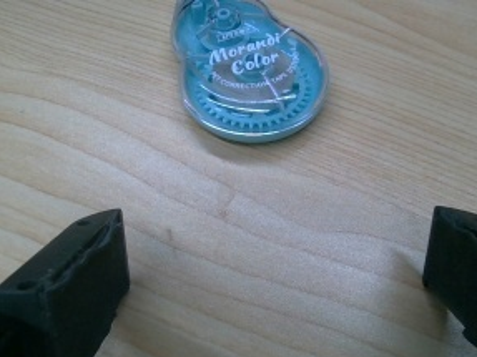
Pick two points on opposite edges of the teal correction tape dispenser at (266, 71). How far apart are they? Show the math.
True size ~ 5.2 cm
Endpoints: (181, 71), (326, 71)
Size in the image = 326 - 181 = 145 px
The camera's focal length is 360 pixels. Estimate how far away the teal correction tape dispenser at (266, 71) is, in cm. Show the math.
Depth = focal length * true size / size in the image = 360 * 5.2 / 145 = 12.9 cm
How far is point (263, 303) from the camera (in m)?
0.098
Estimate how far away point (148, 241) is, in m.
0.107
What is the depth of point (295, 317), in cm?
9.6
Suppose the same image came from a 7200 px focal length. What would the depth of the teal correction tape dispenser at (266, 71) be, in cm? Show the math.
Depth = focal length * true size / size in the image = 7200 * 5.2 / 145 = 258.2 cm
